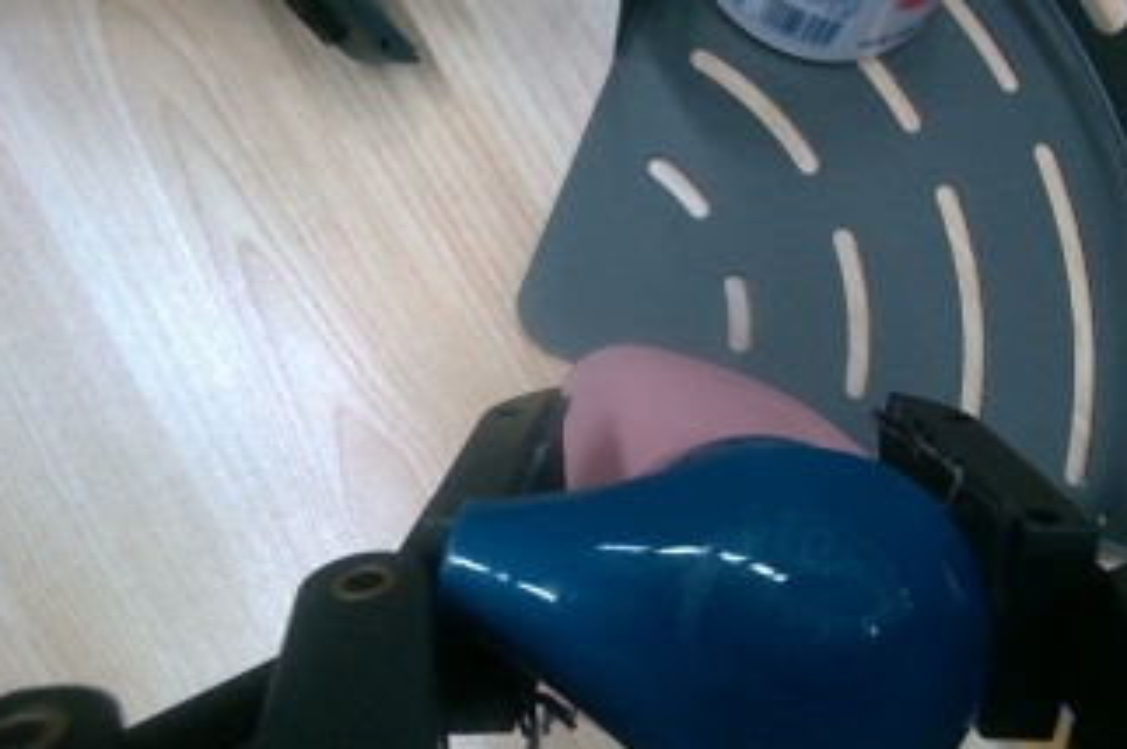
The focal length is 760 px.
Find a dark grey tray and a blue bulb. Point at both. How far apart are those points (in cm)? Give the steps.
Dark grey tray: pixel (635, 260), depth ≈ 24.2 cm
Blue bulb: pixel (736, 596), depth ≈ 6.9 cm
Difference in the image plane ≈ 6.7 cm
Depth difference = 24.2 − 6.9 = 17.3 cm
Distance = √(difference in the image plane² + depth difference²) = √(6.7² + 17.3²) = 18.6 cm
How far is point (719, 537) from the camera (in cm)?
7.1
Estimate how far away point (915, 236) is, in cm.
25.4
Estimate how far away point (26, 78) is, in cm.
22.8
